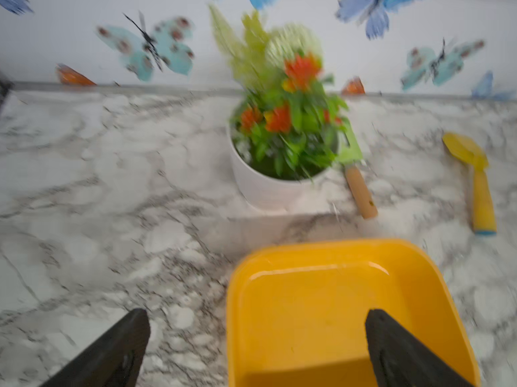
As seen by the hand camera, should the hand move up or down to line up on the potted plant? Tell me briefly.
Move up in the image.
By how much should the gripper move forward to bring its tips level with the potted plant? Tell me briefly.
It's 15.6 centimetres.
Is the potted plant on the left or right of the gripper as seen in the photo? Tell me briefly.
I'd say right.
